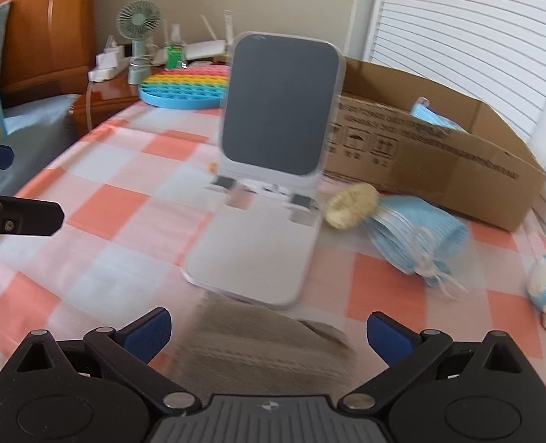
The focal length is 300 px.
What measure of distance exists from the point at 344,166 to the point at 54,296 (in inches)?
9.90

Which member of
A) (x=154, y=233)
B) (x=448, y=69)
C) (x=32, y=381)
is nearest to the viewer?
(x=32, y=381)

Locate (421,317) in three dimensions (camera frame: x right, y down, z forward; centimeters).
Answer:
(9.5, 6.0, 17.2)

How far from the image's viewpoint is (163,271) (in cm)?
18.3

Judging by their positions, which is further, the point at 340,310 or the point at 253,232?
the point at 253,232

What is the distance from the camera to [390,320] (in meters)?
0.12

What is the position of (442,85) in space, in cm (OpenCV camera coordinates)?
(25.8, -21.3, 38.4)

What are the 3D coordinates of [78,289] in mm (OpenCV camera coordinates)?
(-124, 42, 164)

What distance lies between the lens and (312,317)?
16.7cm

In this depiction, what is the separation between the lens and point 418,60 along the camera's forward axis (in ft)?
2.07

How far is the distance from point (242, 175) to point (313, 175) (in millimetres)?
44

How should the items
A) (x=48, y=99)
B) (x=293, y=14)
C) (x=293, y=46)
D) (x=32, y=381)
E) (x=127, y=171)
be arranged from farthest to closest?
(x=293, y=14), (x=48, y=99), (x=127, y=171), (x=293, y=46), (x=32, y=381)

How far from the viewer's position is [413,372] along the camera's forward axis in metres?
0.06

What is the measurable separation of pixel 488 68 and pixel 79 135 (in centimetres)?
86.3

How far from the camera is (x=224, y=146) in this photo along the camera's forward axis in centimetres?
18.1

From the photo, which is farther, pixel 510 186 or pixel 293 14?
pixel 293 14

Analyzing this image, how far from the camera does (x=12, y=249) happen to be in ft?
0.58

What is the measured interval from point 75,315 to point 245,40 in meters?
0.19

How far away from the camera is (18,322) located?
0.14m

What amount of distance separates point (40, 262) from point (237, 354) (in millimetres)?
168

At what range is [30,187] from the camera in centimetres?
23.1

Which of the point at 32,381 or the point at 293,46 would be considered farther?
the point at 293,46

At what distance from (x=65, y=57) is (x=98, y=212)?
717 mm
